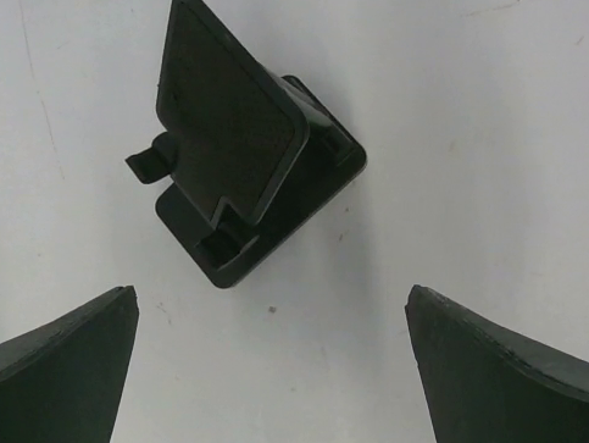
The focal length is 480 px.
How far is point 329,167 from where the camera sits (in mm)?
265

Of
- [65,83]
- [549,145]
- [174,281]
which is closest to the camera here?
[549,145]

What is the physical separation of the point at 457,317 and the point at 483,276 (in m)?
0.148

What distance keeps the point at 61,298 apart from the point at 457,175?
0.254 m

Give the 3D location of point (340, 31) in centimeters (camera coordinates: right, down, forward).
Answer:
(2.6, -10.7, 27.6)

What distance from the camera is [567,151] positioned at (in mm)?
248

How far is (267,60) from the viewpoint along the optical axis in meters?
0.284

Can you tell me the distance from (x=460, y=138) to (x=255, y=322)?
15.2cm

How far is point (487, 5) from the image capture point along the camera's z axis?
26.0 cm

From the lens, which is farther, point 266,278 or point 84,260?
point 84,260

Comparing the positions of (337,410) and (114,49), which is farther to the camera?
(114,49)

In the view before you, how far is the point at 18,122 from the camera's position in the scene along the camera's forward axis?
0.317 m

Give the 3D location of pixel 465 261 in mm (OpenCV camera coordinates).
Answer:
(90, 21, 254)

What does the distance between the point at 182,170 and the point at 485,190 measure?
15.6cm

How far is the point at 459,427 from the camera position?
109 mm

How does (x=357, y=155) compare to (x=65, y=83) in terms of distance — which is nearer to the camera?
(x=357, y=155)

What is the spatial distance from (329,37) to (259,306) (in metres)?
0.160

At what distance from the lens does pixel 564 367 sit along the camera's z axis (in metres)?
0.086

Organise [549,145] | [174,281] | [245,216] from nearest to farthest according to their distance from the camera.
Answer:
[245,216], [549,145], [174,281]

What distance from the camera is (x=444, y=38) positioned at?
26.4 cm

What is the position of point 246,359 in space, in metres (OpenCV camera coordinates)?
(-0.028, 0.081, 0.275)

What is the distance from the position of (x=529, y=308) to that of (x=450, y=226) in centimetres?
5.7

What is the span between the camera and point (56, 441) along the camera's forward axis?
9.3 cm
